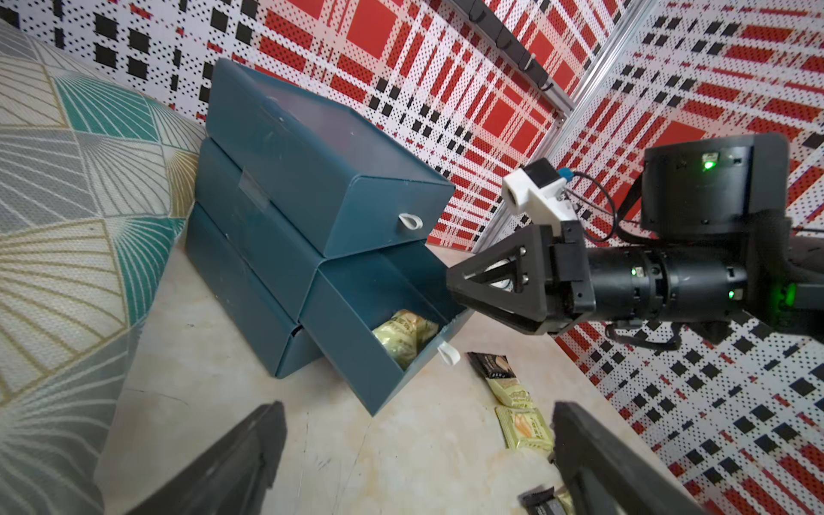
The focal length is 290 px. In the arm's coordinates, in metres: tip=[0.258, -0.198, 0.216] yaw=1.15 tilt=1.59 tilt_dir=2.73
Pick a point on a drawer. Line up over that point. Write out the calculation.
Drawer: at (336, 174)
Spot straight below the gripper: below the picture
Error right in the picture: about -0.073 m
Error up in the picture: about 0.153 m
Picture right, in the arm's axes = (cos(yaw), sin(yaw)) = (cos(1.15), sin(1.15)) = (0.408, 0.913)
Picture up, in the arm's axes = (-sin(yaw), cos(yaw)) = (-0.913, 0.408)
Move = error right * picture right + error up * picture up = -0.073 * (0.408, 0.913) + 0.153 * (-0.913, 0.408) = (-0.169, -0.004) m
Target = tip + move = (0.258, -0.198) + (-0.169, -0.004) = (0.089, -0.202) m
Distance to move = sqrt((-0.169)^2 + (-0.004)^2) = 0.169 m
Lined up before moving (within 0.02 m)? 0.169 >= 0.02, so no
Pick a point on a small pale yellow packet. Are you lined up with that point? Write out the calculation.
Small pale yellow packet: at (528, 433)
Spot straight below the gripper: below the picture
Error right in the picture: about 0.275 m
Error up in the picture: about 0.199 m
Picture right, in the arm's axes = (cos(yaw), sin(yaw)) = (cos(1.15), sin(1.15)) = (0.408, 0.913)
Picture up, in the arm's axes = (-sin(yaw), cos(yaw)) = (-0.913, 0.408)
Move = error right * picture right + error up * picture up = 0.275 * (0.408, 0.913) + 0.199 * (-0.913, 0.408) = (-0.069, 0.332) m
Target = tip + move = (0.258, -0.198) + (-0.069, 0.332) = (0.189, 0.134) m
Distance to move = sqrt((-0.069)^2 + 0.332^2) = 0.339 m
Lined up (within 0.02 m)? 0.339 >= 0.02, so no
